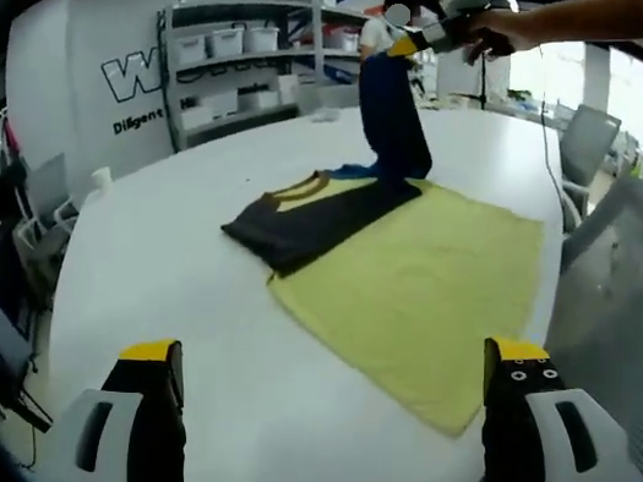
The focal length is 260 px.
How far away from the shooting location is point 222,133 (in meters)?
2.424

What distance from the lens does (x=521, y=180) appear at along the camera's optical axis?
1.529 ft

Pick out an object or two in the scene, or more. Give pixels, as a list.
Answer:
- grey chair [628, 288]

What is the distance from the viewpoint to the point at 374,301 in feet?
0.831

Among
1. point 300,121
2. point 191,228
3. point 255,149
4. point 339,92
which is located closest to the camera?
point 191,228

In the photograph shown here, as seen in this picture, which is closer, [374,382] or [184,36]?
[374,382]

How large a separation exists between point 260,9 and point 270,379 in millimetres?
2906

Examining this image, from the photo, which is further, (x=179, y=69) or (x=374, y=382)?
(x=179, y=69)

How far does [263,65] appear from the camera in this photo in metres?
2.462

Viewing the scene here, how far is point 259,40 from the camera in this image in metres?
1.750

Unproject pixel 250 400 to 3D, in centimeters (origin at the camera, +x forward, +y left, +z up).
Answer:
(17.7, 5.9, -12.9)

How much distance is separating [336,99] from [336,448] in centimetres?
163.6

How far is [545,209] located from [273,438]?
0.544m

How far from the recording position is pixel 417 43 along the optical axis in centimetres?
26.8

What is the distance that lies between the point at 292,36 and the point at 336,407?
350.1 cm

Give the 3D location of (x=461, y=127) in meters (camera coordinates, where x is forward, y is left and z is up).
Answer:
(0.921, -0.593, 0.481)

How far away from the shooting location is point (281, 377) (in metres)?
0.194

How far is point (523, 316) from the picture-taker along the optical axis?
0.203 m
